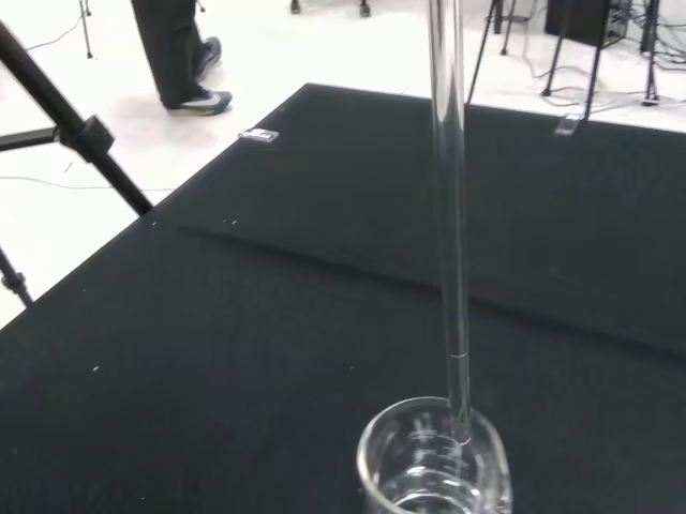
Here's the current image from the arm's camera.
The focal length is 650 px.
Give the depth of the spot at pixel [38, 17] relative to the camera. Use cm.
It's roughly 342.1 cm from the lens.
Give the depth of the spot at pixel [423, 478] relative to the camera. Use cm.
It's roughly 36.3 cm from the lens.
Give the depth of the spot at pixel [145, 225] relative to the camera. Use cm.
It's roughly 64.6 cm from the lens.
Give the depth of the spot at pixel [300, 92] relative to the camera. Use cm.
It's roughly 86.1 cm from the lens.
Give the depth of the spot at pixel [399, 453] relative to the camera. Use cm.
It's roughly 34.8 cm from the lens.
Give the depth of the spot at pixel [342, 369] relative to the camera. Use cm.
It's roughly 48.0 cm from the lens.
